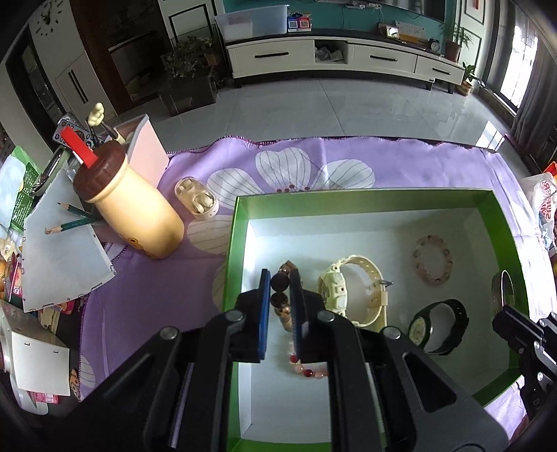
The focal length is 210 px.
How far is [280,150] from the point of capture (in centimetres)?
30.1

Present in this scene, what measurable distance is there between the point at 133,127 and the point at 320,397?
402 millimetres

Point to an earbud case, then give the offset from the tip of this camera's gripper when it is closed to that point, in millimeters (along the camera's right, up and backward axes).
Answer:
(197,198), offset (-101, 62, -120)

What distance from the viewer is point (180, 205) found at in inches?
10.56

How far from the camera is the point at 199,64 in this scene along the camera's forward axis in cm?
122.2

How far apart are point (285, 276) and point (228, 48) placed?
62.02 inches

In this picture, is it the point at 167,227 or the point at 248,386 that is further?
the point at 167,227

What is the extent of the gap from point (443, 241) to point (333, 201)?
15.5 cm

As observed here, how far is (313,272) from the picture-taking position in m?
0.20

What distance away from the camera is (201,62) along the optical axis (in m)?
1.21

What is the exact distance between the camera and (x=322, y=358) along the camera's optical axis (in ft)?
0.22

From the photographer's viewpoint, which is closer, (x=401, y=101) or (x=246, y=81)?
(x=401, y=101)

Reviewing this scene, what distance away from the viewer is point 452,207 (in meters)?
0.17

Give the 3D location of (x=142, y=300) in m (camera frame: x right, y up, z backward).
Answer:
(-0.160, -0.095, -0.202)

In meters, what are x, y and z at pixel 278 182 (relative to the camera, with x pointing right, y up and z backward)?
(-0.001, 0.049, -0.273)

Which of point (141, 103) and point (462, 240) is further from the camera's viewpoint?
point (141, 103)

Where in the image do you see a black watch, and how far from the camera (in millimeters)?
(438,325), 152 millimeters

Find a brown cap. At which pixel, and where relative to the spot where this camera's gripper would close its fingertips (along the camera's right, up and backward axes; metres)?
(101, 172), offset (-0.143, 0.074, 0.005)

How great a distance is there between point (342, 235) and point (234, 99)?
4.697 ft

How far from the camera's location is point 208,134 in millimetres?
1117
